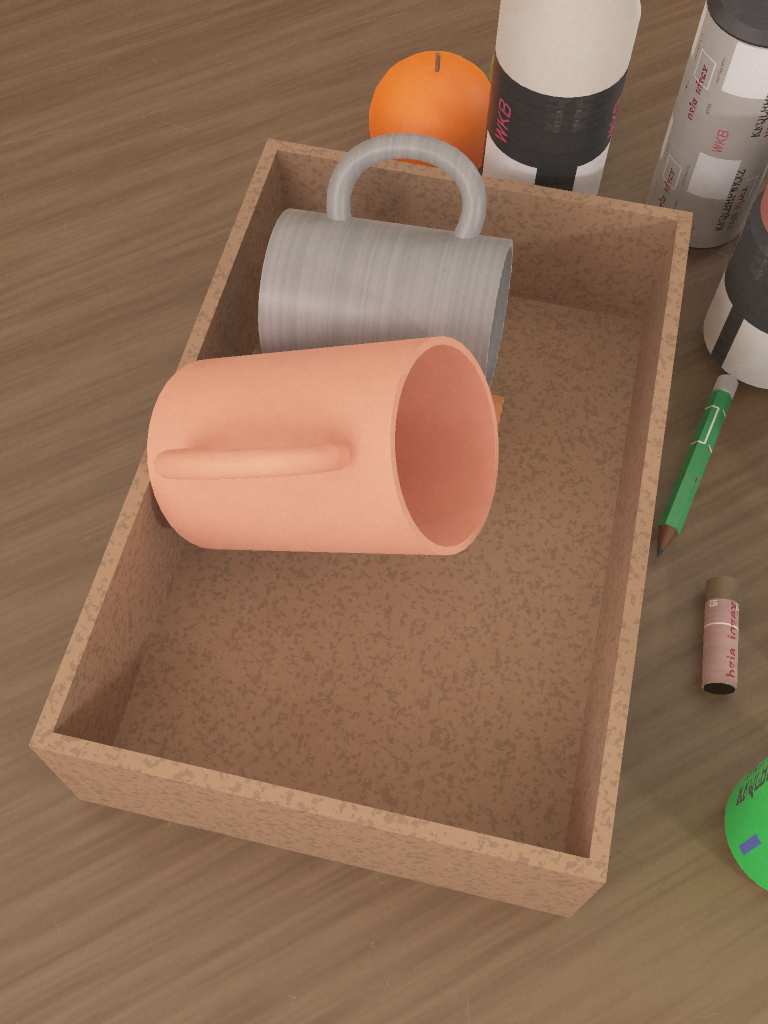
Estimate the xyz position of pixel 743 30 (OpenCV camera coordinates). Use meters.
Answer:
(0.154, -0.206, 0.473)

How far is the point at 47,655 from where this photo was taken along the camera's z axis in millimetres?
475

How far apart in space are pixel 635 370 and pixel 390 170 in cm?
15.4

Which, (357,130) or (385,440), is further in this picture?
(357,130)

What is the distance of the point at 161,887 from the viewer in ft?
1.410

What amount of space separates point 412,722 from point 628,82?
16.18 inches

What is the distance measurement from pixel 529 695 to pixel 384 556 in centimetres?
8.9

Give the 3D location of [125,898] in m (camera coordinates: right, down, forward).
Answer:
(-0.100, 0.150, 0.428)

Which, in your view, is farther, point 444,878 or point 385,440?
point 444,878

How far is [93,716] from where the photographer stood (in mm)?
422

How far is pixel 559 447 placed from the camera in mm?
524

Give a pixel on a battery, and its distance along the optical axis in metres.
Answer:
(721,635), 0.467 metres

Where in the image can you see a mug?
(386, 266)

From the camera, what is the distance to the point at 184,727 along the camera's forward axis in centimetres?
45.7

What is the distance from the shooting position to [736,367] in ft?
1.754

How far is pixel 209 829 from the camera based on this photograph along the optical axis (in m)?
0.438

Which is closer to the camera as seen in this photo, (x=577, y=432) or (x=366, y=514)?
(x=366, y=514)

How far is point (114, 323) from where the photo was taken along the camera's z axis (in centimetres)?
56.0

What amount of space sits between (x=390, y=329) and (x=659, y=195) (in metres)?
0.214
